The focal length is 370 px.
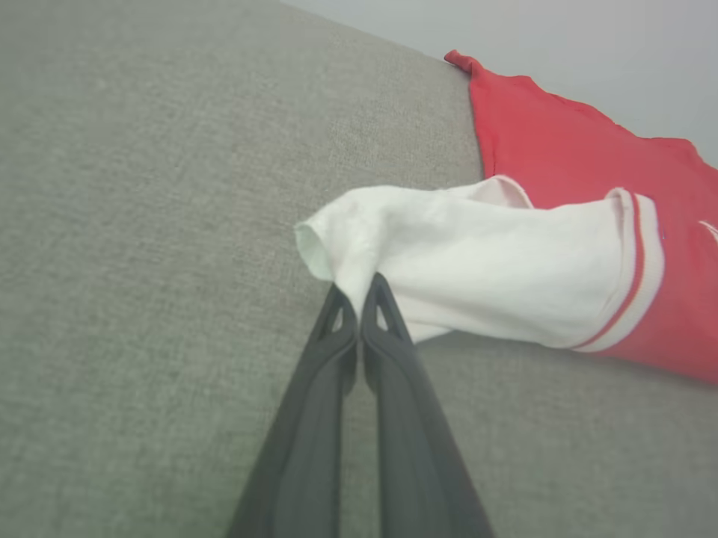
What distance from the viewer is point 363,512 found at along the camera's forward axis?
0.376 ft

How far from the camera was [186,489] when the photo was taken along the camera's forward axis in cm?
10.7

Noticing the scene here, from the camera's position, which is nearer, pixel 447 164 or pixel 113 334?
pixel 113 334

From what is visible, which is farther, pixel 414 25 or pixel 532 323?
pixel 414 25

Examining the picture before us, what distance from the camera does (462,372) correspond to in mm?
145

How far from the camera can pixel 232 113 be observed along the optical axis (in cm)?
19.6

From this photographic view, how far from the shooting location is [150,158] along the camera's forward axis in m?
0.163

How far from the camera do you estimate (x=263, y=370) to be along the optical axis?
0.127m

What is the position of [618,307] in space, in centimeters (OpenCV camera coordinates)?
(9.4, 1.4, 12.9)

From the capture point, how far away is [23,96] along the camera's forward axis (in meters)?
0.168

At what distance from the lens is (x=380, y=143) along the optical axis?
0.702ft

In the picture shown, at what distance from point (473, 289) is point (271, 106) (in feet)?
0.526

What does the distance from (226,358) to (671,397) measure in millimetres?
198

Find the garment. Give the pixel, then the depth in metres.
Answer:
(569, 149), 0.278 metres

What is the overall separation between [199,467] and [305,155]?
14.4 cm

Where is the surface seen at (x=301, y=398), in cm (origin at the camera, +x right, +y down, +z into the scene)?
(-1.0, 2.3, 6.5)

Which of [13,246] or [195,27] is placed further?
[195,27]
